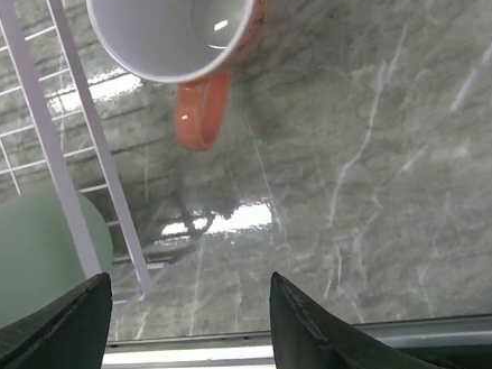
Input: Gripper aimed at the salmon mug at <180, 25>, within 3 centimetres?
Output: Yep.
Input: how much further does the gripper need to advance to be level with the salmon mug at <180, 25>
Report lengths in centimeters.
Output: 20.4
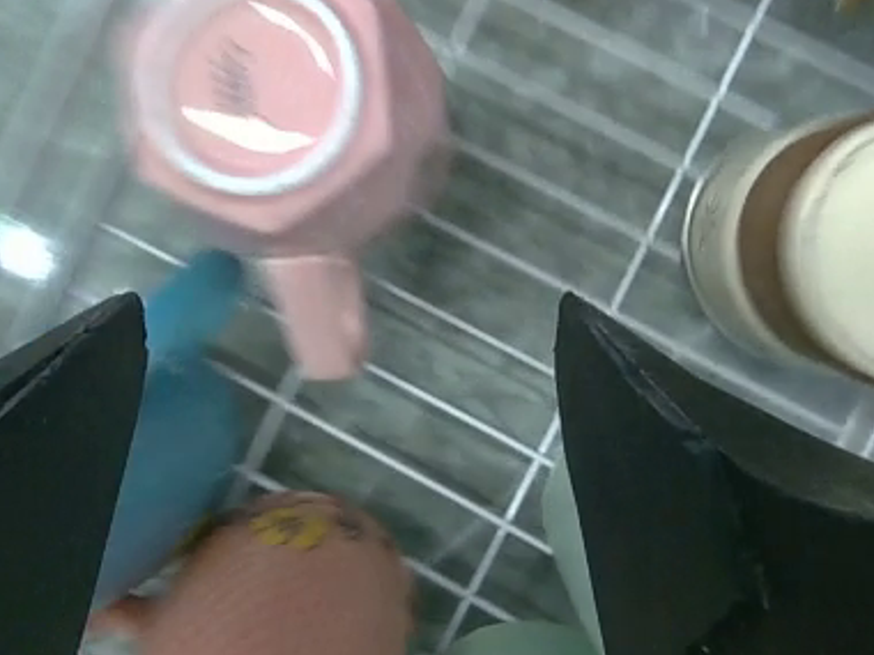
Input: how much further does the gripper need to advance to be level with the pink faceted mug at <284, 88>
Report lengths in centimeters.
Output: 6.3
